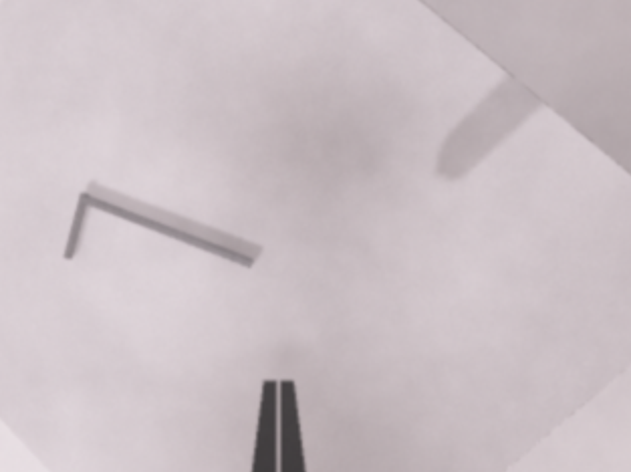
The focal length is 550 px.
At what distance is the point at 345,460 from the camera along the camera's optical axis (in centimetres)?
20.5

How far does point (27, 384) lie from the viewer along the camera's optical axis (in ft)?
0.721

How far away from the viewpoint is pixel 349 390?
200 mm

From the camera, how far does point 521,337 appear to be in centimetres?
18.9

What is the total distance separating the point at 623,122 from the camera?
0.209 m

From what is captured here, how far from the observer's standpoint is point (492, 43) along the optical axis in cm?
21.0

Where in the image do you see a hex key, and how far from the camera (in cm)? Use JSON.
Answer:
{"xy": [148, 224], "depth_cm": 19.7}

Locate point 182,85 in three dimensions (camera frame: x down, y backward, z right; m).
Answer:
(-0.054, -0.189, -0.048)

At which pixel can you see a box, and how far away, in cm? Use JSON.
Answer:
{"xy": [291, 158], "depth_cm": 18.9}

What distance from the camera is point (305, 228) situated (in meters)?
0.192

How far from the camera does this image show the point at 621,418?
0.229 metres
